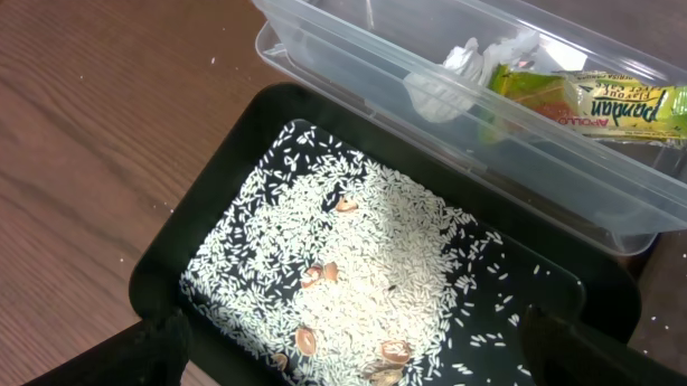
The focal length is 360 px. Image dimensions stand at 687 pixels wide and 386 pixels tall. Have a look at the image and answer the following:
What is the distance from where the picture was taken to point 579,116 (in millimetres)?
249

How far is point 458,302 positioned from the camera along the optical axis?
0.24 m

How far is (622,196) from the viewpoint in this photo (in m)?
0.18

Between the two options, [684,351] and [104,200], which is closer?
[684,351]

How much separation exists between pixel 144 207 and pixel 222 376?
152mm

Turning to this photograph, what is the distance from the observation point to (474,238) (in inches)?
9.85

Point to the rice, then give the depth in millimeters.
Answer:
(372, 251), 259 millimeters

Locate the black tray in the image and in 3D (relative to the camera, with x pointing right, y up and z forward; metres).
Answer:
[204, 184], at (-0.098, 0.006, 0.257)

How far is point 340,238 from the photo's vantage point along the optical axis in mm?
264

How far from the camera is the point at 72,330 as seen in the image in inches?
11.18

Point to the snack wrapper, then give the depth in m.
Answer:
(595,104), 0.246 m

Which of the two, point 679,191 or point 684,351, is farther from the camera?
point 684,351

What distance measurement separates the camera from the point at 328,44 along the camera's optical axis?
23.0cm

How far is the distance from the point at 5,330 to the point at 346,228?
0.29m

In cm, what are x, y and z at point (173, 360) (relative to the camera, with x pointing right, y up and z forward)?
(-4.2, -4.1, 8.9)

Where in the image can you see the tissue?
[461,74]

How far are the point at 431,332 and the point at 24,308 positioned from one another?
321mm

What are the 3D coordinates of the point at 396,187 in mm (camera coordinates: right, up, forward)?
(39, 4, 268)

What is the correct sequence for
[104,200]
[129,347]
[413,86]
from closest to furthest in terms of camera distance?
[129,347], [413,86], [104,200]

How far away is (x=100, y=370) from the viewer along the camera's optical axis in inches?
2.58

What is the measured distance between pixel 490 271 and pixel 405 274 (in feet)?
0.19
